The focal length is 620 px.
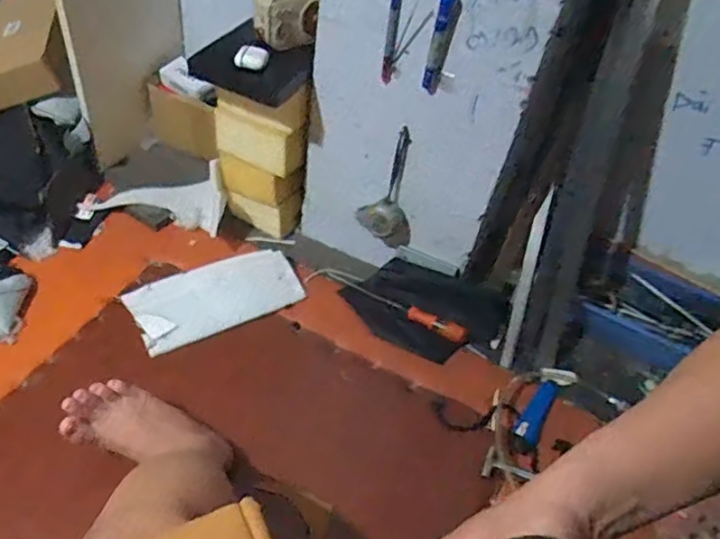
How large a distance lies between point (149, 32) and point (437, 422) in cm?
100.1

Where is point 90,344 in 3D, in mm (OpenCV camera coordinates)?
(-443, 124, 979)

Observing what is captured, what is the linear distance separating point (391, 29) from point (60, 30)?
615mm

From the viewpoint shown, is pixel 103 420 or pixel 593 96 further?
pixel 593 96

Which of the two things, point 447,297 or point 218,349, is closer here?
point 218,349

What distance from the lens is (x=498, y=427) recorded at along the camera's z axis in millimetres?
975

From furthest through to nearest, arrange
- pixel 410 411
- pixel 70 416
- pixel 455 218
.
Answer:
1. pixel 455 218
2. pixel 410 411
3. pixel 70 416

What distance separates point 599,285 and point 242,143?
2.322ft

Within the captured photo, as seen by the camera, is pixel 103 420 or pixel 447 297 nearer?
pixel 103 420

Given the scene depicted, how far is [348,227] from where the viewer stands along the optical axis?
1.14 meters

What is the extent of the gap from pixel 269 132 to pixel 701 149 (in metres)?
0.73

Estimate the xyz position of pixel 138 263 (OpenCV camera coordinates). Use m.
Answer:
(-0.400, -0.011, 1.087)

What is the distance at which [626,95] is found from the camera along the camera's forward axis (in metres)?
1.04

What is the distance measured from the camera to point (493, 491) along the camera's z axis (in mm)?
890

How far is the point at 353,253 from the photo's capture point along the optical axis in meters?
1.19

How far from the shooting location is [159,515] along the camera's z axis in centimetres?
46.7

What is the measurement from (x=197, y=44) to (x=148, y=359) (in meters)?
0.74

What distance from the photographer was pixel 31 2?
1259mm

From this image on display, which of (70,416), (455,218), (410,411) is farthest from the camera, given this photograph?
(455,218)

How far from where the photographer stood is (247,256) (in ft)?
3.61

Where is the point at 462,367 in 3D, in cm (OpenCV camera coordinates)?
(16.8, 16.6, 105.3)

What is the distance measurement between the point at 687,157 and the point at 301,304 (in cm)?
70.1

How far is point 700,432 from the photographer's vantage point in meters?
0.40
